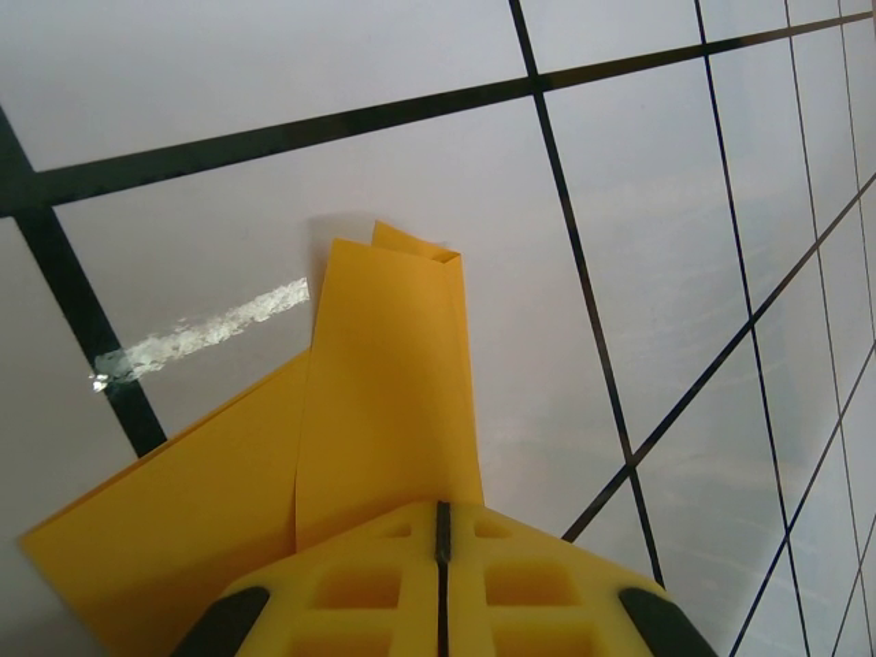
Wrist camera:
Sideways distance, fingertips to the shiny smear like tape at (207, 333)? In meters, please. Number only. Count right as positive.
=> -0.032
